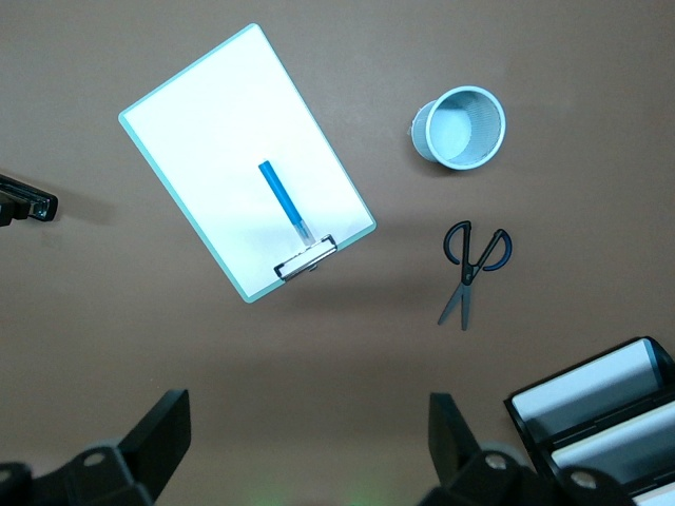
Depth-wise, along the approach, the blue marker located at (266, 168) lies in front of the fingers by 396mm.
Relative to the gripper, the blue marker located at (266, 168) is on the left.
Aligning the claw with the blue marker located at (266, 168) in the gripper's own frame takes 83mm left and 130mm up.
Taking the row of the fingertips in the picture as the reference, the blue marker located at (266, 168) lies above it.
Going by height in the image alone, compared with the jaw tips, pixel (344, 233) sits higher.
